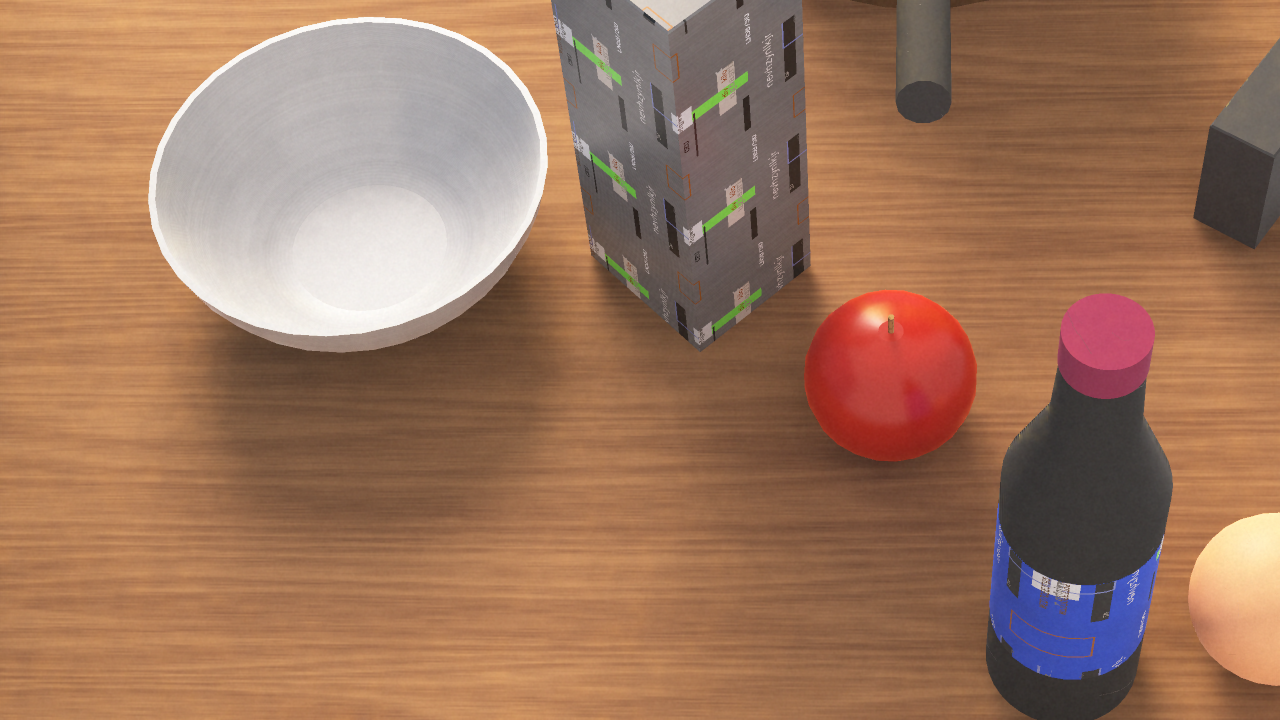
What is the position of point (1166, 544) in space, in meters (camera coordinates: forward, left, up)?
(1.015, -0.215, -0.076)

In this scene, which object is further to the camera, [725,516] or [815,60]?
[815,60]

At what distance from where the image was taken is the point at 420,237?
1127mm

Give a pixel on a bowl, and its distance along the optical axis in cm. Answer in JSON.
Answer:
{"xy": [349, 183], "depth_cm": 114.6}

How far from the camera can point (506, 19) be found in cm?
120.1

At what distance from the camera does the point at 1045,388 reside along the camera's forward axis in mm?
1061

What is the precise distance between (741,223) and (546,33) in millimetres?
205

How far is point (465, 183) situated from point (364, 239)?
0.053 metres

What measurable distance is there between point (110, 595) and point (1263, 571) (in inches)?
18.48

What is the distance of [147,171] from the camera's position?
116.6cm

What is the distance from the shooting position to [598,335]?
43.08 inches

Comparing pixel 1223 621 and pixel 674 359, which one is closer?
pixel 1223 621

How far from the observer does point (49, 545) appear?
3.465 ft

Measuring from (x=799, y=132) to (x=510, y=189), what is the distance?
0.504 ft

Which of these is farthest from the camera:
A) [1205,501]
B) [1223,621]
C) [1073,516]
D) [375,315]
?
[375,315]

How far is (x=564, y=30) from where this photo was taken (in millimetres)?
984

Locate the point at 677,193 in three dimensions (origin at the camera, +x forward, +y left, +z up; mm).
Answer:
(995, -15, 67)

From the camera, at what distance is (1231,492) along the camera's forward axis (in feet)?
3.367
